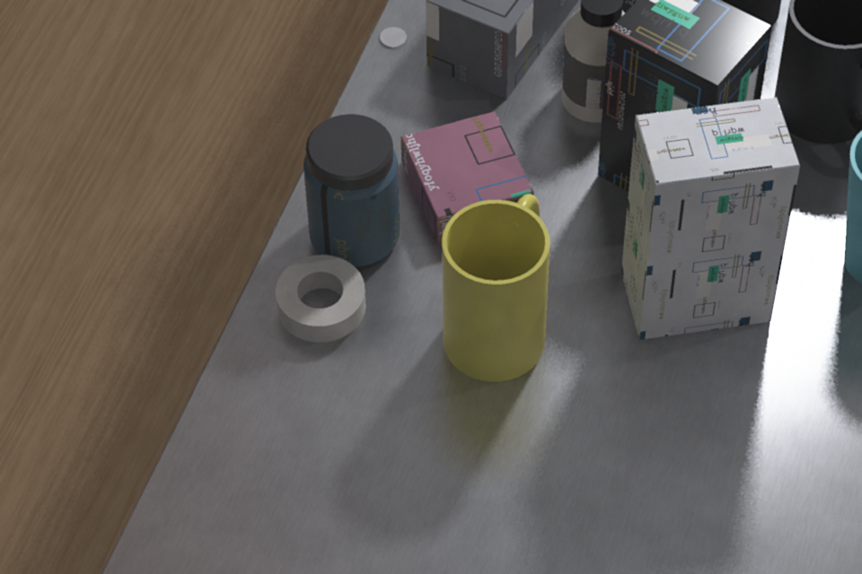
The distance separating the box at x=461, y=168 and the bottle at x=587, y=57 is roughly 0.12 m.
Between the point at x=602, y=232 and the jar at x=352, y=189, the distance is 0.20 m.
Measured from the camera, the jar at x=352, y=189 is 1.55 m away.
